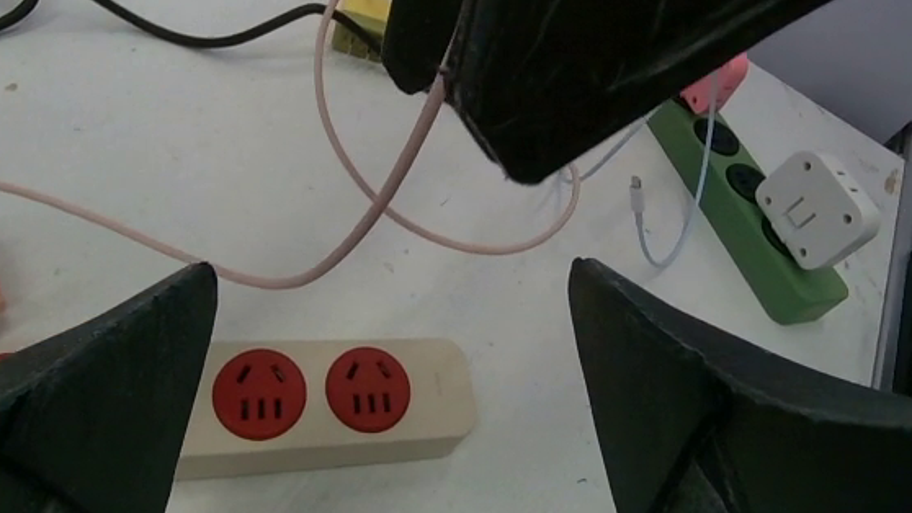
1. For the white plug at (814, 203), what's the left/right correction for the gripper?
Right: 244 mm.
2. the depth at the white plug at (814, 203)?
387 mm.
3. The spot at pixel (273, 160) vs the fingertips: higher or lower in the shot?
Higher.
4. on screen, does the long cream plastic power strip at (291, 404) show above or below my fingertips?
Below.
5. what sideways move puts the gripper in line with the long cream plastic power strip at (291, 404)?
Left: 47 mm.
